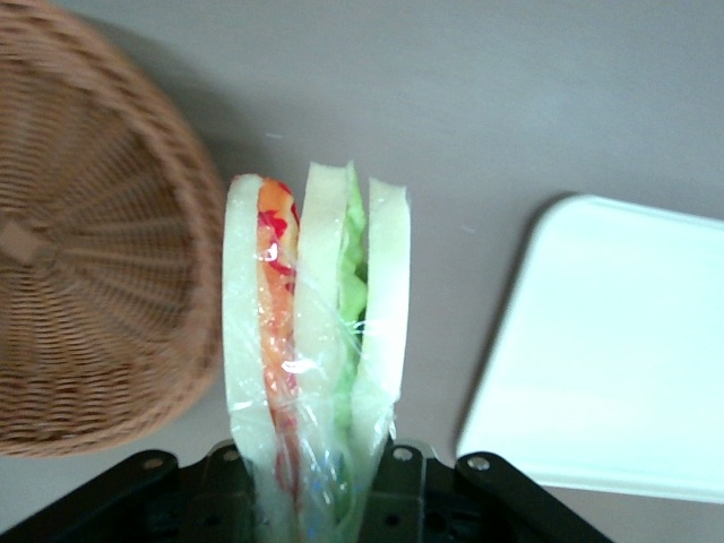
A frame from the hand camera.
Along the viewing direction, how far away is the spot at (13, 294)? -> 29.8 cm
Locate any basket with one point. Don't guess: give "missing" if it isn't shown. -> (89, 250)
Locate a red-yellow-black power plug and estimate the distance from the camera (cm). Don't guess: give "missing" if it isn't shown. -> missing
